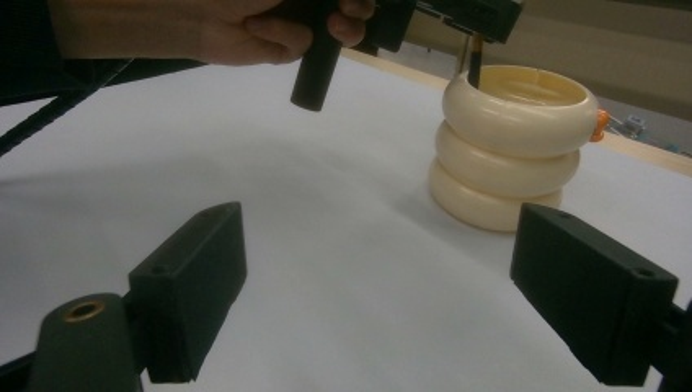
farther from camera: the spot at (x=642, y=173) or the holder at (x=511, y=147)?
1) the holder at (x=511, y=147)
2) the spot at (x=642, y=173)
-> 2
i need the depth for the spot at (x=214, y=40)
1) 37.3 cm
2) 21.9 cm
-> 2
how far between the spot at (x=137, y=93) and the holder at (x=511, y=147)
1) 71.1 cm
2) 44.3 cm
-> 2
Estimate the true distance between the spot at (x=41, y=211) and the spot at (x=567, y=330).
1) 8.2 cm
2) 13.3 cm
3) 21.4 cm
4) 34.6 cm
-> 4
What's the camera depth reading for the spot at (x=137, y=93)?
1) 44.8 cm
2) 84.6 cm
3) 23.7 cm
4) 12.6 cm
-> 1
